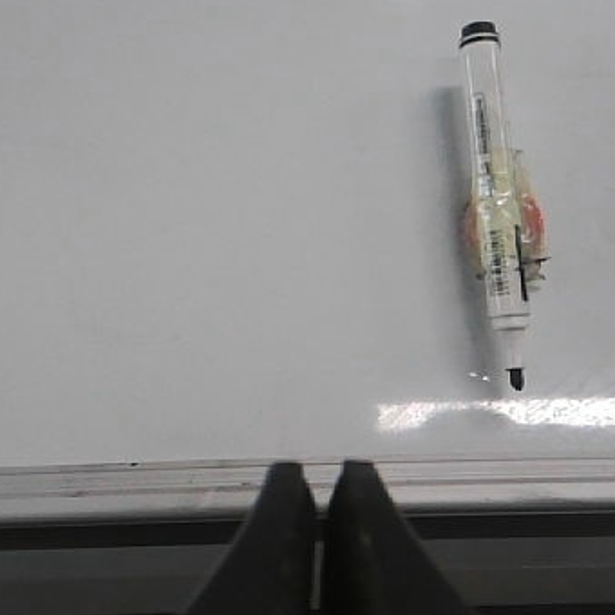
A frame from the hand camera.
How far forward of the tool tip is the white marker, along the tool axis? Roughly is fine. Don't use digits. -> Twenty-one centimetres
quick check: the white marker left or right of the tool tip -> Right
